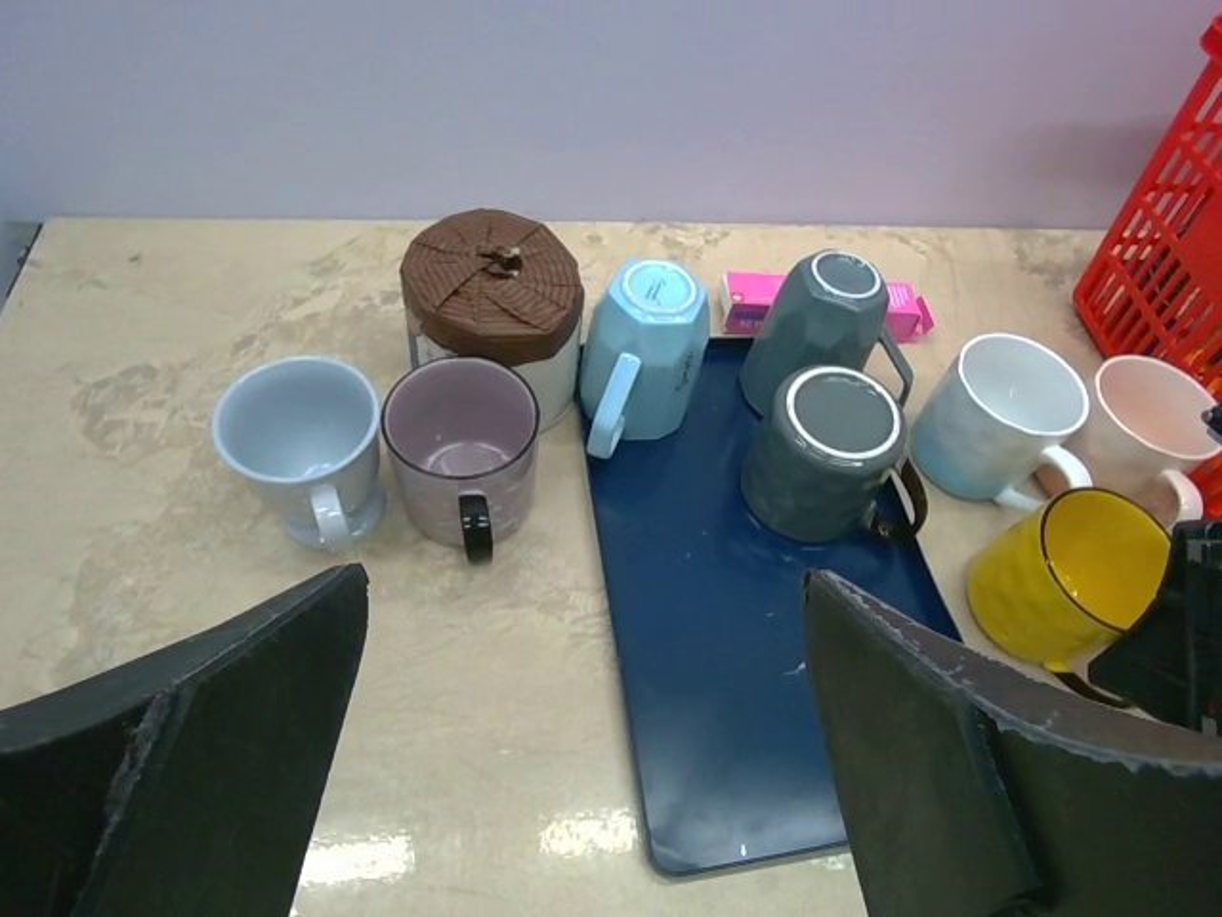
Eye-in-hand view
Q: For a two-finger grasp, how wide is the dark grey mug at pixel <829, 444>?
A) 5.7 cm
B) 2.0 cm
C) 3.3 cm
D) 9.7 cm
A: D) 9.7 cm
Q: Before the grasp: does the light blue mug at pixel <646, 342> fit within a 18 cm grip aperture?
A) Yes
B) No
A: A) Yes
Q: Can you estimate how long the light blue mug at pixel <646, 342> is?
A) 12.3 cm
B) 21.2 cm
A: A) 12.3 cm
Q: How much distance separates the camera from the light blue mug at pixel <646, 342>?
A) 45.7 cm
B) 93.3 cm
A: A) 45.7 cm
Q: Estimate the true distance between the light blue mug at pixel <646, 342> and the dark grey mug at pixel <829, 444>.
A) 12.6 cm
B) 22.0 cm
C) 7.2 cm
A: A) 12.6 cm
